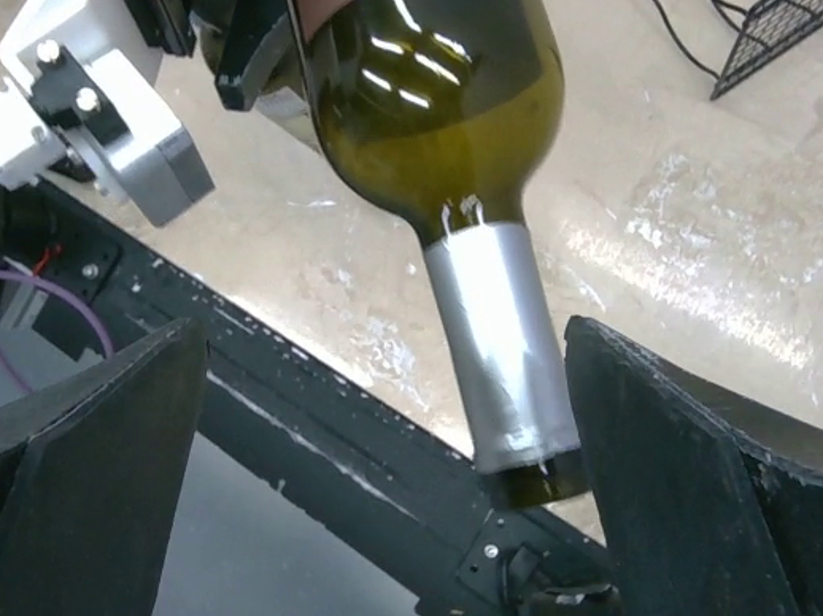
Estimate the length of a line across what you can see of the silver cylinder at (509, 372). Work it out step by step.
Actual size ≈ 5.9 cm
Endpoints: (473, 227), (532, 463)
Apparent size = √((532 - 473)² + (463 - 227)²) = 243 px
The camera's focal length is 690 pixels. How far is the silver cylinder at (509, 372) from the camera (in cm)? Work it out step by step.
Distance from the camera = focal length × actual size / apparent size = 690 × 5.9 / 243 = 16.8 cm
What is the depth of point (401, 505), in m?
0.557
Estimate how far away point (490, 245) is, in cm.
17.7
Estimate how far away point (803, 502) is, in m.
0.069
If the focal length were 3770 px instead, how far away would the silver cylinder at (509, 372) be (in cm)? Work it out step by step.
Distance from the camera = focal length × actual size / apparent size = 3770 × 5.9 / 243 = 91.5 cm
